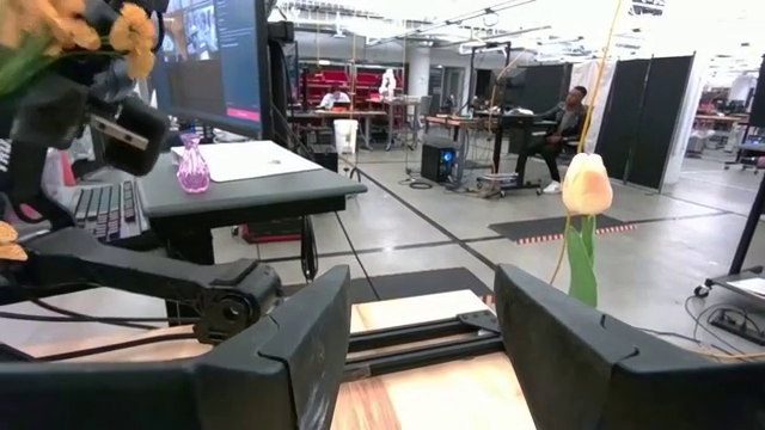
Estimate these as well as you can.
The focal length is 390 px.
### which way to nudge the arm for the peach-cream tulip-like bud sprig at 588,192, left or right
right

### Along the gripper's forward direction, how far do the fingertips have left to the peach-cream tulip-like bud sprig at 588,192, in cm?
16.1

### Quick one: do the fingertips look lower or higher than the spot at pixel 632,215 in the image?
lower

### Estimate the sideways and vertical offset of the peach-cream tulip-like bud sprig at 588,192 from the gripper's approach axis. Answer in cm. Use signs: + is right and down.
13.0, 2.2

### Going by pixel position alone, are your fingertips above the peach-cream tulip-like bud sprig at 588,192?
no

